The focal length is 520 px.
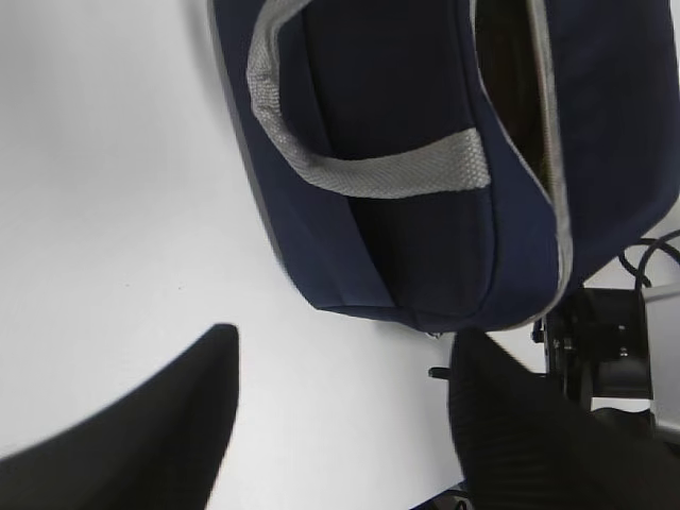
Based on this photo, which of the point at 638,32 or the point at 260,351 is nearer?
the point at 638,32

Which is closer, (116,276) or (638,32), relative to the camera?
(638,32)

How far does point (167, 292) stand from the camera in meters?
0.352

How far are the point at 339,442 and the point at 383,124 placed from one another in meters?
0.278

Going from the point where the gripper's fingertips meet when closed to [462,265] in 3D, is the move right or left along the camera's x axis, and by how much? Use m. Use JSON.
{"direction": "right", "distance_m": 0.042}

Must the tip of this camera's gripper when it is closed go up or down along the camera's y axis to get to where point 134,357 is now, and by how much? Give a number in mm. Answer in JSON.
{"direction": "down", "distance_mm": 46}

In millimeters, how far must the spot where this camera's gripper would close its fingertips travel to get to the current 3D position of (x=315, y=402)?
279

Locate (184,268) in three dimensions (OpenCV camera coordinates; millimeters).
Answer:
(-106, 21, 356)

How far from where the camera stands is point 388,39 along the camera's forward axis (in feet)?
0.571

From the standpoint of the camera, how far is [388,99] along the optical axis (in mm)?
183

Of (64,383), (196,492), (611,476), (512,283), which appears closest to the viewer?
(611,476)

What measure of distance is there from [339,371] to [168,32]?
26.8cm

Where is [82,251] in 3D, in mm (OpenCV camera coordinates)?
(-164, 9, 334)

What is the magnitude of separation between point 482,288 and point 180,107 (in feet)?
0.851

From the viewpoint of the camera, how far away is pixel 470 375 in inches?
4.12

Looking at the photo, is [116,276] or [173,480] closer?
[173,480]

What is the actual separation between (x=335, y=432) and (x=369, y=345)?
2.68 inches

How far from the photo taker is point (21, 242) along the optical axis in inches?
12.72

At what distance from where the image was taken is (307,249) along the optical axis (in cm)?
31.0

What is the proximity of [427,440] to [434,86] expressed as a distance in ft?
1.079

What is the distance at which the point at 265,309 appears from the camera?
0.374 meters

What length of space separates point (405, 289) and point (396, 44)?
105 millimetres

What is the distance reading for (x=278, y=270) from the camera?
378mm

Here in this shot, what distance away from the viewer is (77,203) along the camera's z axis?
0.334 meters

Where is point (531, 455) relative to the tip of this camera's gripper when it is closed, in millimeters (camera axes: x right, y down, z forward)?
(26, 0, -43)

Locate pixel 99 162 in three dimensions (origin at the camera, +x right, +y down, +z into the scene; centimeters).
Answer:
(-15.6, -4.9, 34.0)

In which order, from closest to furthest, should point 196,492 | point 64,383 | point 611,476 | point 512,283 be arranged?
point 611,476 → point 196,492 → point 512,283 → point 64,383
